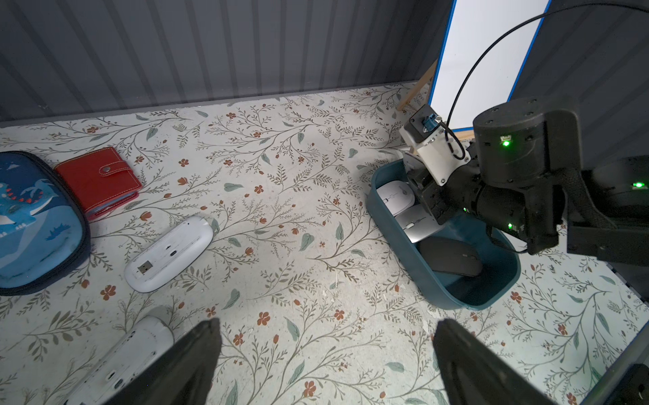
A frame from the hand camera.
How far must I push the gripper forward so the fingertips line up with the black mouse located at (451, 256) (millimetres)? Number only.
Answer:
236
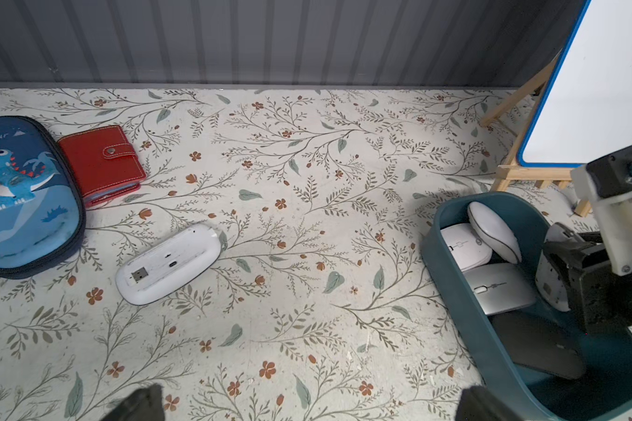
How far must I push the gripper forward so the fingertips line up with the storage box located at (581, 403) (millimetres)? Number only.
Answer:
149
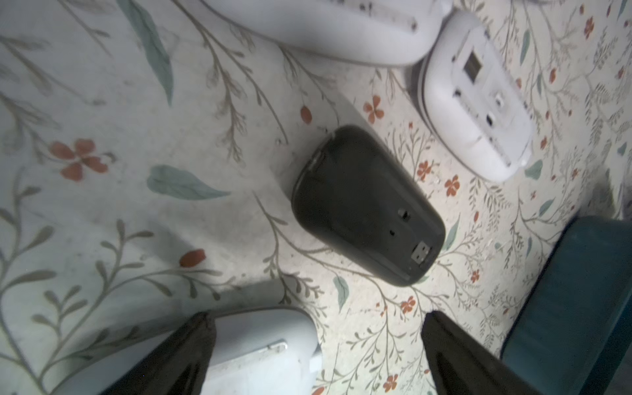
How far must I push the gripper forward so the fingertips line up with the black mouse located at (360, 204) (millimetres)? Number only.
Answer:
29
